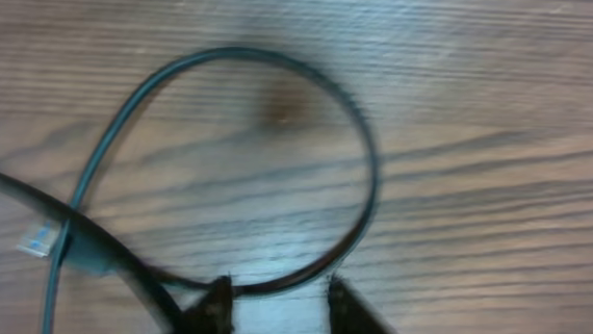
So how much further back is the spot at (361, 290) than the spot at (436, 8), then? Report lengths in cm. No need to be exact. The extra depth of the spot at (361, 290) over the spot at (436, 8) is 3 centimeters.
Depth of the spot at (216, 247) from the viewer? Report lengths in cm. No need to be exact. From where the picture was taken, the spot at (216, 247) is about 16 centimeters away.
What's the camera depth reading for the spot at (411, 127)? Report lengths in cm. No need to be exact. Judging by eye, the spot at (411, 127) is 14 centimeters from the camera.
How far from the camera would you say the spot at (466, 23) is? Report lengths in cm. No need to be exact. From the viewpoint of this photo, the spot at (466, 23) is 13 centimeters away.
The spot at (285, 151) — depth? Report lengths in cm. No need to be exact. Measured from the camera, the spot at (285, 151) is 15 centimeters away.
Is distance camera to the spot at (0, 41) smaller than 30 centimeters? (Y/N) Y
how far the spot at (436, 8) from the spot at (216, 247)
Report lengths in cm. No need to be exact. The real-world distance between the spot at (436, 8) and the spot at (216, 247) is approximately 14 centimeters.
